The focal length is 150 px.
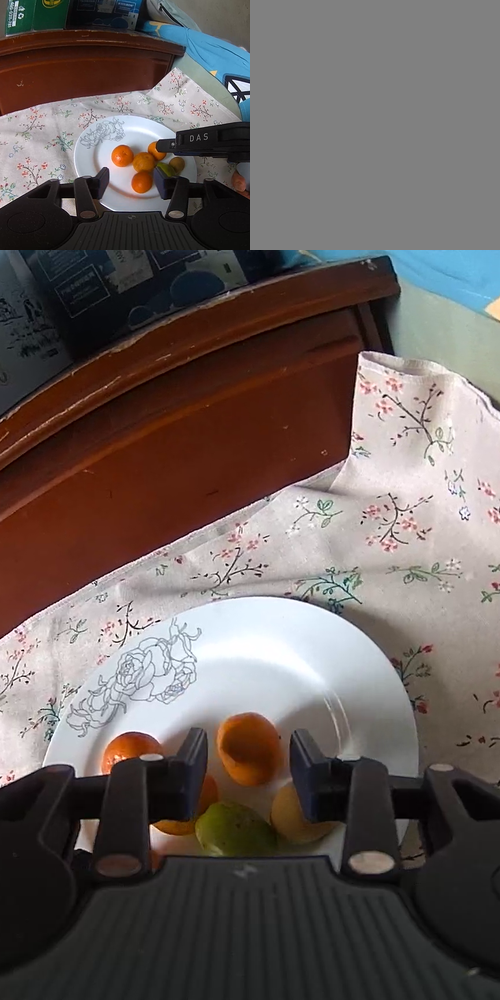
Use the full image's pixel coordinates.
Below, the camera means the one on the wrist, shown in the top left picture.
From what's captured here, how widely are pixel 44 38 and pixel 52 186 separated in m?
0.24

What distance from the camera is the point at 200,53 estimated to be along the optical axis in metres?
0.32

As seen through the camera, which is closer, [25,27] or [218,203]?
[218,203]

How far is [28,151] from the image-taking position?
21.5 centimetres

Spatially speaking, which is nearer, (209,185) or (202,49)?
(209,185)

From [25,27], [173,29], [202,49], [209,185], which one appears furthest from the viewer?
[173,29]

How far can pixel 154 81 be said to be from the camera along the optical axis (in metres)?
0.41

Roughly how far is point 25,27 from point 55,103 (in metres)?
0.18

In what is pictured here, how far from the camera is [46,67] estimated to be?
24.9cm

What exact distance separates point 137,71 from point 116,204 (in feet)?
1.00

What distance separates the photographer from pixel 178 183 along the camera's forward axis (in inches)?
3.53

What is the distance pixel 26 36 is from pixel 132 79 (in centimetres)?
26.8

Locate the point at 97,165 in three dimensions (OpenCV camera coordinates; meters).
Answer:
(-0.041, 0.060, 0.219)

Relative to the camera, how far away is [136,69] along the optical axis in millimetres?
356

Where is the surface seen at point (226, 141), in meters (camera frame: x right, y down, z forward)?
(0.077, 0.012, 0.097)

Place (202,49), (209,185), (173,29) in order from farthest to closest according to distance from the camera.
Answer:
(173,29) → (202,49) → (209,185)

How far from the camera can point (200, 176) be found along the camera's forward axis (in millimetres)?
238

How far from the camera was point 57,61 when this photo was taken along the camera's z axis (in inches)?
9.90

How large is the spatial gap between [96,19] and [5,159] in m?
0.49

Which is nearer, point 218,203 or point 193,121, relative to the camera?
point 218,203

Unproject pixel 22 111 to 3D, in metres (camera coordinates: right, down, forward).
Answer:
(-0.220, -0.033, 0.270)

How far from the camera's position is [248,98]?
0.23 metres

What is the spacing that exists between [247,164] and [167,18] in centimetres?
46.8
